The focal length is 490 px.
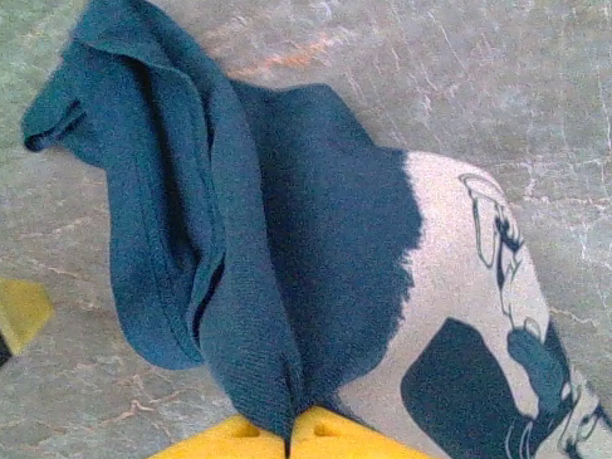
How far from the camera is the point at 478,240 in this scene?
0.598 ft

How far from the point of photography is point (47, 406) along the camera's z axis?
0.984 ft

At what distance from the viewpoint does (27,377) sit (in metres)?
0.306

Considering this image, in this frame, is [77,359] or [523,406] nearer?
[523,406]

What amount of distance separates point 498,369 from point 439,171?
0.253 feet

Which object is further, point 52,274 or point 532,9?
point 52,274

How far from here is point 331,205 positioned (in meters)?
0.193

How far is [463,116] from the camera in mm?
238

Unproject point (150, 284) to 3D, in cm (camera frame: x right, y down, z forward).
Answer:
(-6.9, 2.4, 21.4)

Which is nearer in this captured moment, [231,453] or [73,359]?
[231,453]

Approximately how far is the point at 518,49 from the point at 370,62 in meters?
0.069

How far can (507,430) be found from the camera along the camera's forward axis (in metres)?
0.179

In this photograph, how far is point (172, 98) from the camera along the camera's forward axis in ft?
0.805

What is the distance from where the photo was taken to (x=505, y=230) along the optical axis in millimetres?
188

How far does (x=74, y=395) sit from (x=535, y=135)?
0.965 ft

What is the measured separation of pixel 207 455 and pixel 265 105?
19.6 cm

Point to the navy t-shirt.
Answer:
(260, 262)

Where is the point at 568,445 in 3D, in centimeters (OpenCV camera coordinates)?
(9.8, 8.1, 18.3)
